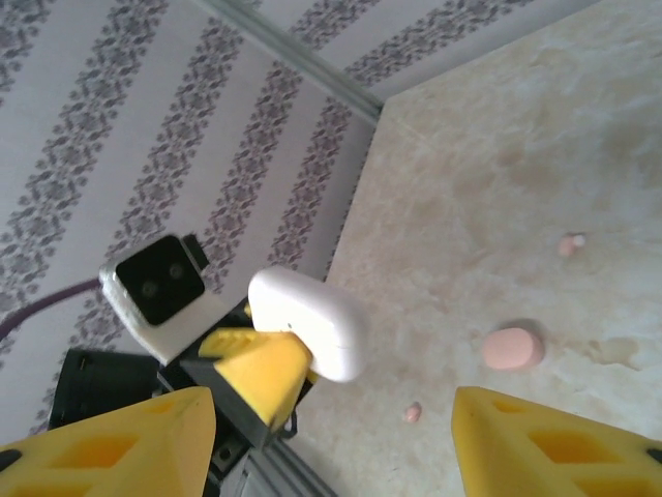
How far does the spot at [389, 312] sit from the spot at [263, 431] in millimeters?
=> Roughly 449 mm.
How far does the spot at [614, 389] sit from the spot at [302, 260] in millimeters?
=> Roughly 602 mm.
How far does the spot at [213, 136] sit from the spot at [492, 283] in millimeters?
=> Roughly 552 mm.
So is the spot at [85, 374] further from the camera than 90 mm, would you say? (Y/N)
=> Y
